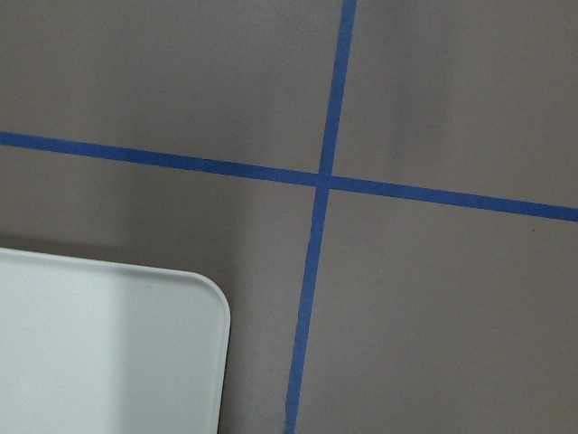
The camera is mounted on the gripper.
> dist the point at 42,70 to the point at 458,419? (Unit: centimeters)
roughly 41.7cm
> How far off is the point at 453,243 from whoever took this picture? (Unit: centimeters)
roughly 31.9cm
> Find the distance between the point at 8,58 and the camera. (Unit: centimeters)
roughly 31.0cm
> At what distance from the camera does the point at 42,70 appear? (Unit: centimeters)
roughly 31.0cm
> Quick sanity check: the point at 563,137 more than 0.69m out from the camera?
no
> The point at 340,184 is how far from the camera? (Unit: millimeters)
roughly 316mm
